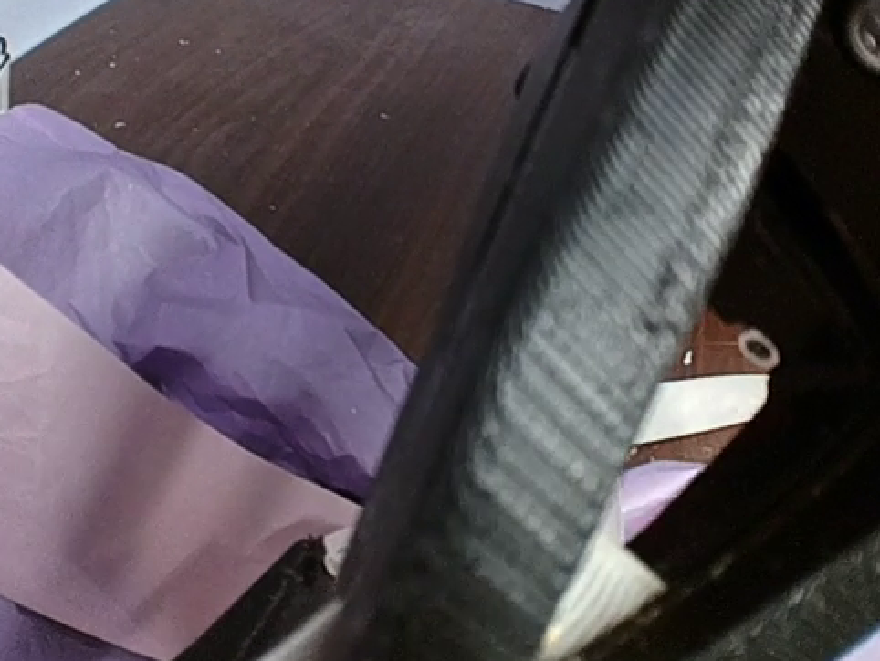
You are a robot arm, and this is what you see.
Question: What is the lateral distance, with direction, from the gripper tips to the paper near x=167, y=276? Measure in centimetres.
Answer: Left by 10.7 centimetres.

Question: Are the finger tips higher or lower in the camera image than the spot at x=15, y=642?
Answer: Higher.

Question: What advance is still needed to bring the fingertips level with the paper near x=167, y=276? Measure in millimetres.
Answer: Approximately 98 millimetres.

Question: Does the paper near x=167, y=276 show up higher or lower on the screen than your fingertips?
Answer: Higher.

